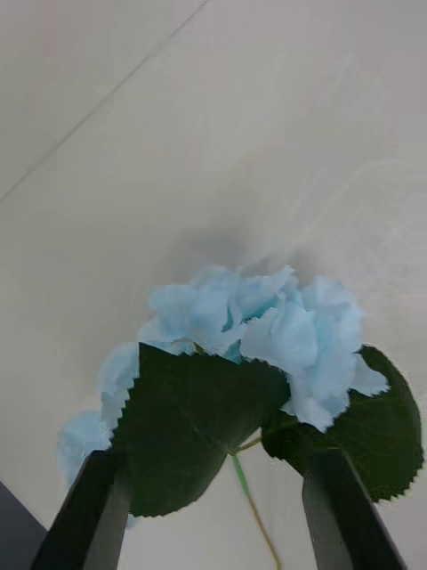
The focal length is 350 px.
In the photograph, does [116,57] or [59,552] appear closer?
[59,552]

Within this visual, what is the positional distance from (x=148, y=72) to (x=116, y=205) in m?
0.077

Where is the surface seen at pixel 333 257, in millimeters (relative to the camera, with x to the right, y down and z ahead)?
(74, -17, 207)

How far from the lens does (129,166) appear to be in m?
0.211

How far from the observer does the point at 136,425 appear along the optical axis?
0.122 metres

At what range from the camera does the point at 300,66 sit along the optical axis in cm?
18.2

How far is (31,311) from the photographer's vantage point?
252mm

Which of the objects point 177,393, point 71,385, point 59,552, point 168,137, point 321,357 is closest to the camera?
point 59,552

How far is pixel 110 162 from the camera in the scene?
212 mm

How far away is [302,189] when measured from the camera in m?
0.199

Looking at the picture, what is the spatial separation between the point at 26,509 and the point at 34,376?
14.6 cm

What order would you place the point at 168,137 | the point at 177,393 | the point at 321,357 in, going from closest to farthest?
the point at 177,393, the point at 321,357, the point at 168,137

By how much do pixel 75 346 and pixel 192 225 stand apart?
12.6 centimetres

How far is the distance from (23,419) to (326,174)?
29.1 centimetres

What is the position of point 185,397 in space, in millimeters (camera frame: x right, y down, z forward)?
(-8, 40, 125)

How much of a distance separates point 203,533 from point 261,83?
1.091 ft

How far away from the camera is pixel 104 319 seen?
24.4 centimetres

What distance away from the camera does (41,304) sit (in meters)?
0.249

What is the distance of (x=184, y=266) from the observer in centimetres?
22.4

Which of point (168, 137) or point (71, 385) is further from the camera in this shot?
point (71, 385)

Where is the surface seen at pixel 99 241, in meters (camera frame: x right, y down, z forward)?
(-0.072, -0.029, 0.228)

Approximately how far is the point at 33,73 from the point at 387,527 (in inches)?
15.32
